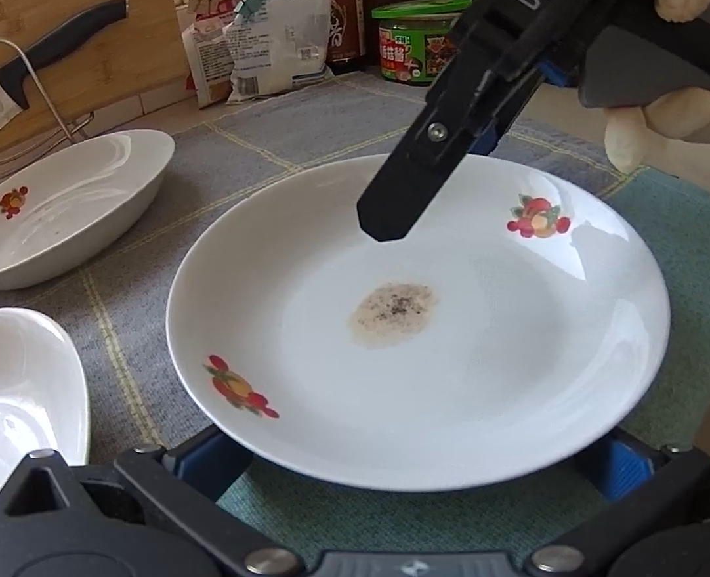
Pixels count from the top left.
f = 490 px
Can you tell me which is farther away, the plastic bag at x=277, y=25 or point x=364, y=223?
plastic bag at x=277, y=25

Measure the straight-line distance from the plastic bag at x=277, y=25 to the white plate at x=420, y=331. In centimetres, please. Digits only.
38.2

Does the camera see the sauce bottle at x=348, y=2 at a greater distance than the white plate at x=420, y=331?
yes

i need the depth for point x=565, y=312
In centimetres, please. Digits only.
17.8

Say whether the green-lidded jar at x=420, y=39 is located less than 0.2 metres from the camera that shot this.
no

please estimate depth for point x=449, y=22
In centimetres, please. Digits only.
40.6

